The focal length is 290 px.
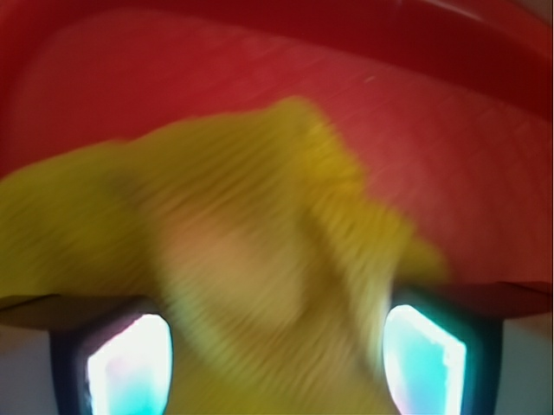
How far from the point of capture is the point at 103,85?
0.288ft

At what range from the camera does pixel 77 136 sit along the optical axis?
8.9cm

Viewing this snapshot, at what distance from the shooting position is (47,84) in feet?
0.288

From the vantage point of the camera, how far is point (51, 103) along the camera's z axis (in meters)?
0.088

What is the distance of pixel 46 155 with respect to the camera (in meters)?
0.089

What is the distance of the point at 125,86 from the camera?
0.088 metres

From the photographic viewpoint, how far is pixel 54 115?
8.9 centimetres

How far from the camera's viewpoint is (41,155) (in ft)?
0.293
